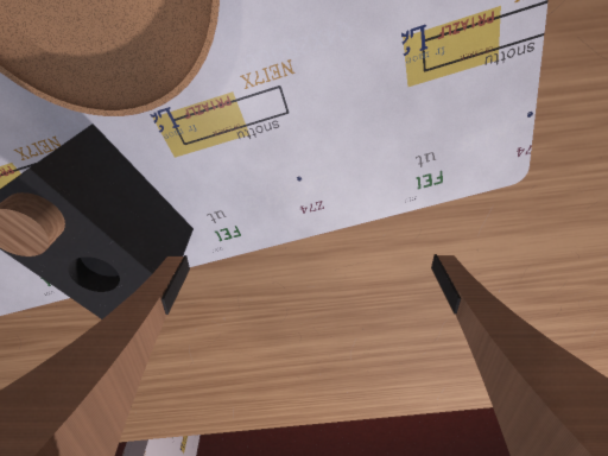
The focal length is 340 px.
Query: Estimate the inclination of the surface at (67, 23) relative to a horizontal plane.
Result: ~0 deg
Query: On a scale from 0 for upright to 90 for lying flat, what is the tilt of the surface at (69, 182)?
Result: ~0 deg
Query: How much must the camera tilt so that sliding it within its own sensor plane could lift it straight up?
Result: ~55 deg
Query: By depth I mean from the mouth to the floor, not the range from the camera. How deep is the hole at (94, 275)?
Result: ~1.6 centimeters
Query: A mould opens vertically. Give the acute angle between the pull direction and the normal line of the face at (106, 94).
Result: ~37 deg
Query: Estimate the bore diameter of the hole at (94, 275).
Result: ~3.3 centimeters
